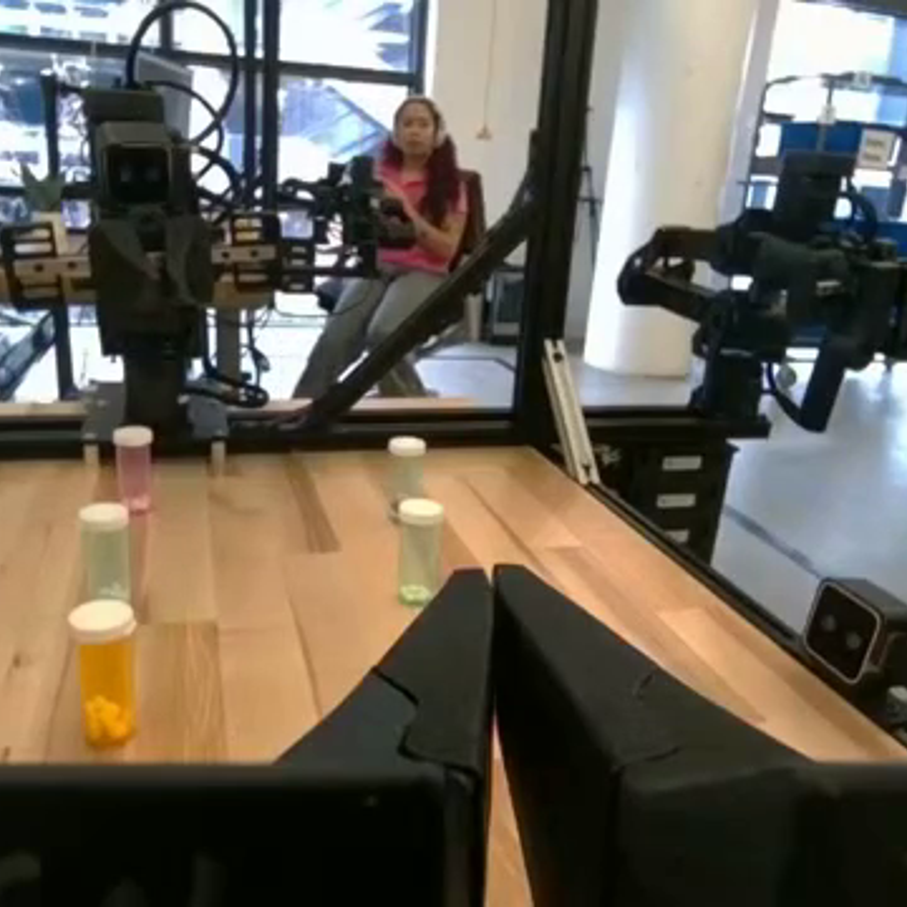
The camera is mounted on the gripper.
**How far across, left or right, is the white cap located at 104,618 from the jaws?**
5.6 inches to the left, more or less.

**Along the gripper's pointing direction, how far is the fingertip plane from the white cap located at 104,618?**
8.2 inches ahead.

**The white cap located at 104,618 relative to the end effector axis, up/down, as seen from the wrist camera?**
Just 5.0 inches down.

